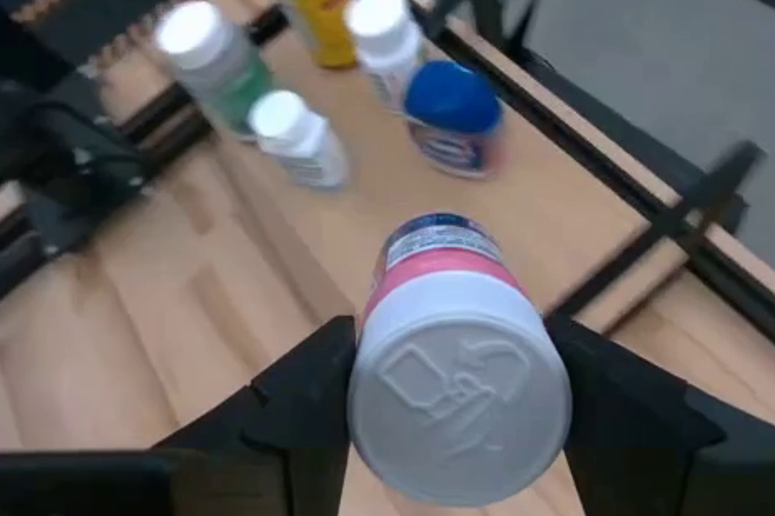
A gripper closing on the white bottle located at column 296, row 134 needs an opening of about 47 millimetres.
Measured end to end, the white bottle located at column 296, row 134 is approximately 92 millimetres.
